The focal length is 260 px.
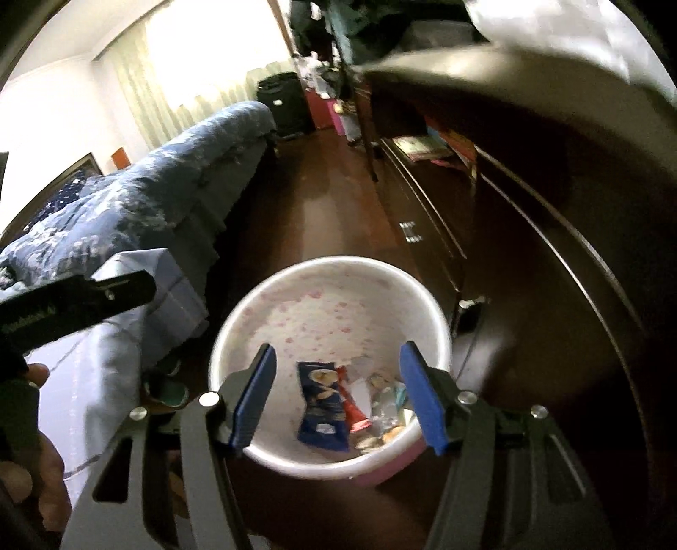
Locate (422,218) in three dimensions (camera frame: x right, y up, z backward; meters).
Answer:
(0.169, 0.126, -0.500)

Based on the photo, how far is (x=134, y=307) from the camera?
0.340ft

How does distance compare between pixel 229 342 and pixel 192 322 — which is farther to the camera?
pixel 192 322

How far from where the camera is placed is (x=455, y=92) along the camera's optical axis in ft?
0.66

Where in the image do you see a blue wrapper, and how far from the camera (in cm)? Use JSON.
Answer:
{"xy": [322, 406], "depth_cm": 33.6}

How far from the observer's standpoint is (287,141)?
2.38 meters

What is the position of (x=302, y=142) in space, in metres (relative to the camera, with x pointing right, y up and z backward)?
(-0.359, 1.321, -2.222)

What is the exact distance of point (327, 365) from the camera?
0.36 metres

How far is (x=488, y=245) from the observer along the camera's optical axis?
24.4cm

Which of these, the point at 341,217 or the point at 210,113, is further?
the point at 210,113

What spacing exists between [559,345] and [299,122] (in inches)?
107.90

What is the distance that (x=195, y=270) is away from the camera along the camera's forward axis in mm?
743

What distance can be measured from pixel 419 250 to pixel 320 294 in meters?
0.39

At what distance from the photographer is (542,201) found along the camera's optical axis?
133 mm

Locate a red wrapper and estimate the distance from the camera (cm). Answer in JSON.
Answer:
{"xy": [351, 402], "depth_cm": 33.9}

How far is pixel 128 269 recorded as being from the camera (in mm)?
313

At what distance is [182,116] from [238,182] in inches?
89.70

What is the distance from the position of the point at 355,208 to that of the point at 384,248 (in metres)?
0.33

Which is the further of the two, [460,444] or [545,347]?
[545,347]
